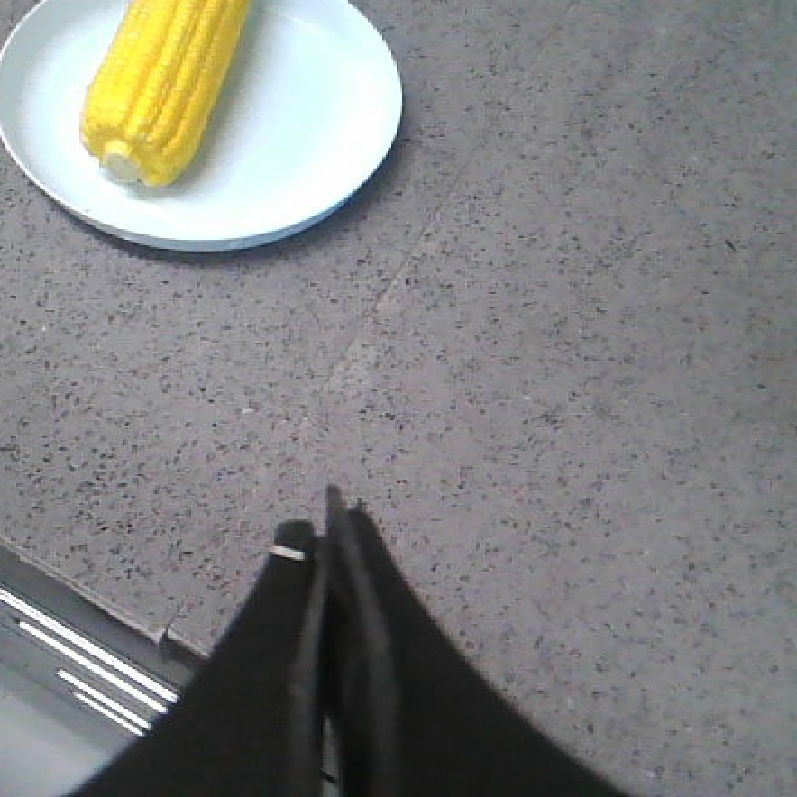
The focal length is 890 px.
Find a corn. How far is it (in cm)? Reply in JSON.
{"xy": [152, 94], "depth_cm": 36.2}
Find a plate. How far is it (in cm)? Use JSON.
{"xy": [305, 121], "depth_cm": 42.4}
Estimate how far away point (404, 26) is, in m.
0.471
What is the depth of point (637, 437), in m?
0.350
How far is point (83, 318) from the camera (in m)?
0.359
